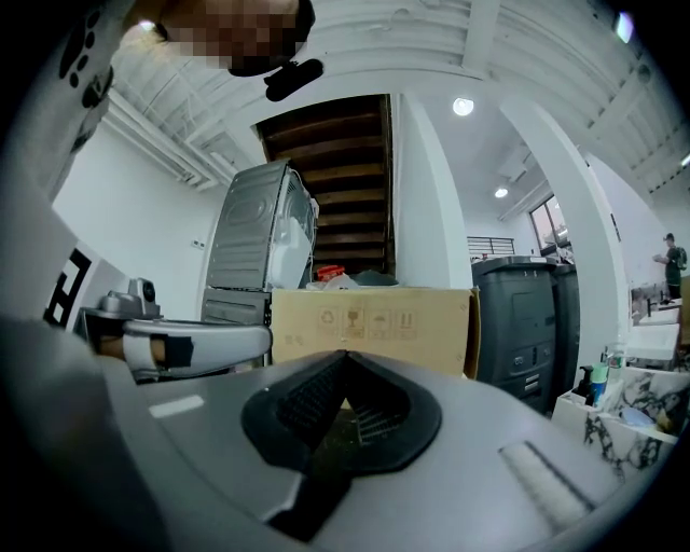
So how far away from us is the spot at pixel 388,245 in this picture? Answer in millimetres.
Close to 2133 mm.
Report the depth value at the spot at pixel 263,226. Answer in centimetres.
Roughly 78.0 cm from the viewpoint.
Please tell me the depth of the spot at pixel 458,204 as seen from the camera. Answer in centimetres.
About 58.4 cm.
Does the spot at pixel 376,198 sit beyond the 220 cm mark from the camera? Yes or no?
no
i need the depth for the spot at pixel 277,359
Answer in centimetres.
Somewhere near 38.5 cm.
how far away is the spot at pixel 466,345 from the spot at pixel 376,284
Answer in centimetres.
Roughly 95.6 cm in a straight line.
